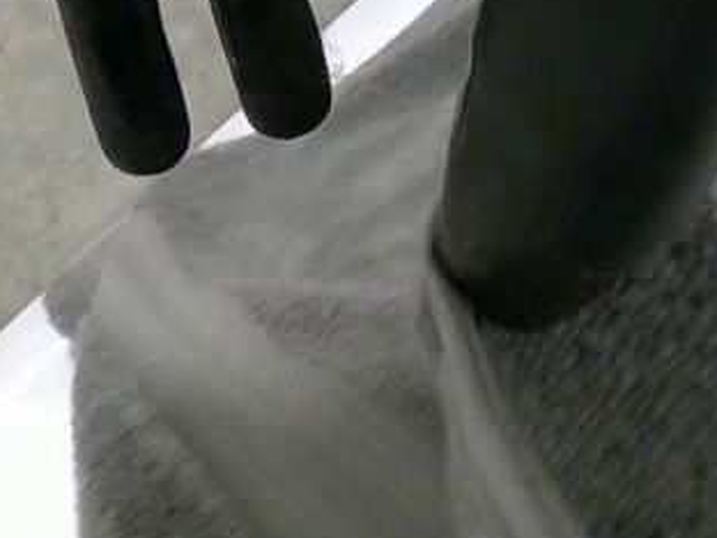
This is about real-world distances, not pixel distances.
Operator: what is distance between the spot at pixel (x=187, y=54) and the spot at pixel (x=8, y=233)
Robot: About 18 cm
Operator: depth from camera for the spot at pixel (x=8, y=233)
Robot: About 59 cm
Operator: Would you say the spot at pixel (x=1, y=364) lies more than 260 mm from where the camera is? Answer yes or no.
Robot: Yes
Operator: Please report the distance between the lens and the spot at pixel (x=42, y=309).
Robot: About 57 cm
